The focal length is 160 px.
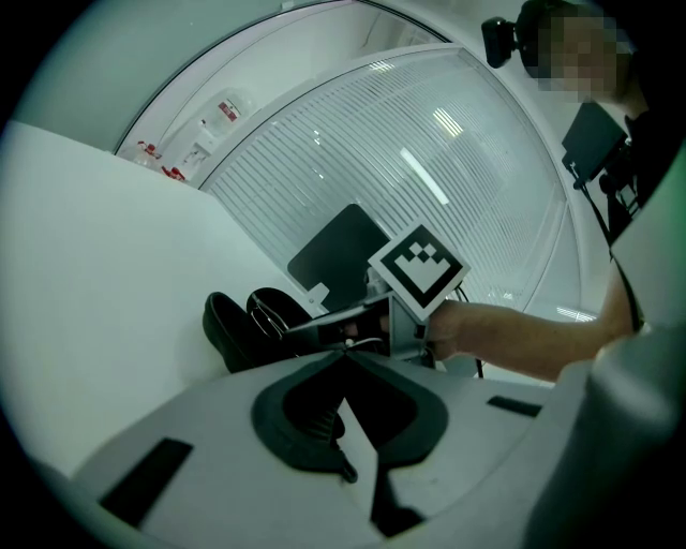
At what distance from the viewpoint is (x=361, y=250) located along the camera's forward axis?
36.8 cm

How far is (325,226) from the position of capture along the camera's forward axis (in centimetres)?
35.7

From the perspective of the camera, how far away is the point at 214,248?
22.4 centimetres

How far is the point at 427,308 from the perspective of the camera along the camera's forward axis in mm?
110

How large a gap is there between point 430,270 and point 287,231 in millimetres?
355

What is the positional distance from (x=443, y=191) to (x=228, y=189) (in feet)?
2.018

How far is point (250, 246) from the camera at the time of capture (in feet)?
1.136

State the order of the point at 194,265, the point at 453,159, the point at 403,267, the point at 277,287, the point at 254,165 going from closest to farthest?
the point at 403,267 < the point at 194,265 < the point at 277,287 < the point at 254,165 < the point at 453,159

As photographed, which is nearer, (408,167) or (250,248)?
(250,248)

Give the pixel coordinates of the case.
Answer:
(238,331)

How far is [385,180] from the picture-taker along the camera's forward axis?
39.5 centimetres

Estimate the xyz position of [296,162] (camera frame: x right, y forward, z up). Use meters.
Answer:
(-0.123, 0.369, 0.292)

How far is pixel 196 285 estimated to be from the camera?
14.6cm

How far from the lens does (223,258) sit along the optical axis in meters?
0.226

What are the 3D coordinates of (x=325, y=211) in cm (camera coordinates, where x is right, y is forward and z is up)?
(-4.5, 38.8, 15.4)

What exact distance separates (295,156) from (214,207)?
24.4 cm

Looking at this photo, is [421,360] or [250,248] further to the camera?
[250,248]

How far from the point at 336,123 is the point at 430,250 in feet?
1.583
